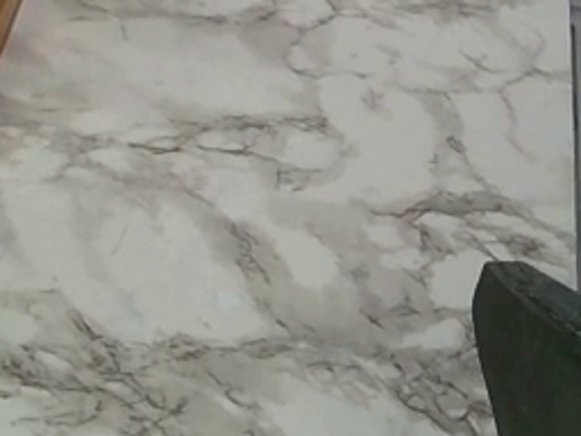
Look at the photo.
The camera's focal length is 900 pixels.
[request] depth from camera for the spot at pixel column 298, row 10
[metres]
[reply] Somewhere near 0.595 metres.
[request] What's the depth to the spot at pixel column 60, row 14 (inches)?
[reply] Depth: 21.5 inches.
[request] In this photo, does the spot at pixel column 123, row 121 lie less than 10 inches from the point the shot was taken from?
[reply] No
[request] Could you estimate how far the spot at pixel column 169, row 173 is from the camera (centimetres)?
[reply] Somewhere near 52.1 centimetres.
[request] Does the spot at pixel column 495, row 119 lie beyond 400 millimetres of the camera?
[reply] Yes
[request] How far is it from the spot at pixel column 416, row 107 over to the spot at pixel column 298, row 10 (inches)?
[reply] About 4.0 inches, straight-line.
